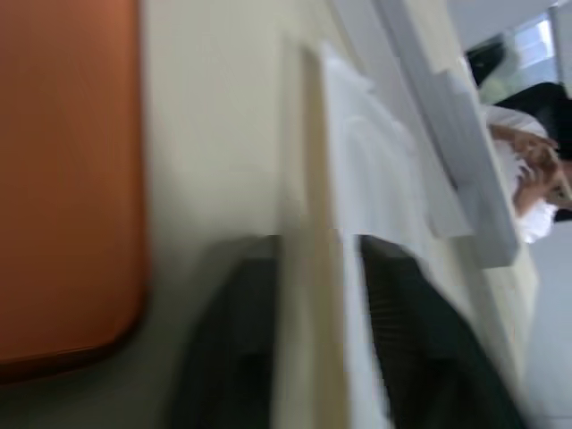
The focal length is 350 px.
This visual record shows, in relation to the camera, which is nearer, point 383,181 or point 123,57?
point 123,57

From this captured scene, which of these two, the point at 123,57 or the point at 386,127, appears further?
the point at 386,127

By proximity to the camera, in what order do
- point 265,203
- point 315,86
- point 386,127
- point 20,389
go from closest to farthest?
point 20,389, point 265,203, point 315,86, point 386,127

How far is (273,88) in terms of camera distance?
135 millimetres

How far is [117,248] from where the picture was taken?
69 mm

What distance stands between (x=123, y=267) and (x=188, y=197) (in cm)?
2.6

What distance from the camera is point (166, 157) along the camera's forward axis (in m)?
0.09

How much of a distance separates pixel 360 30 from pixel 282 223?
0.17 metres

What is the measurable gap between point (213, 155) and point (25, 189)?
49mm

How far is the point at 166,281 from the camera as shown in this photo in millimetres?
78

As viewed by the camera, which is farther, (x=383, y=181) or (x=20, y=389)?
(x=383, y=181)

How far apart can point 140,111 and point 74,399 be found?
62 millimetres

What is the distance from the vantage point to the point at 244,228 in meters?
0.10

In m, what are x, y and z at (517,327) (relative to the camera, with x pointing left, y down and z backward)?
(-0.320, 0.152, -0.483)

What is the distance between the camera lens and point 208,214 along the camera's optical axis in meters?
0.09

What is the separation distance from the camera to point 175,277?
0.08 m

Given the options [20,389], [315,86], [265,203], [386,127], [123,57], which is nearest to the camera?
[20,389]

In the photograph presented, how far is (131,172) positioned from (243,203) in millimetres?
36

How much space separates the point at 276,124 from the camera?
5.10 inches

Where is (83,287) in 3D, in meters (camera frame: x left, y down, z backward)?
(0.037, 0.013, -0.063)

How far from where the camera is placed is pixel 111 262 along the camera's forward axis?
0.07 m

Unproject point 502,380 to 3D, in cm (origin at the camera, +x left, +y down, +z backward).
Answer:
(-3.6, 2.7, -5.9)
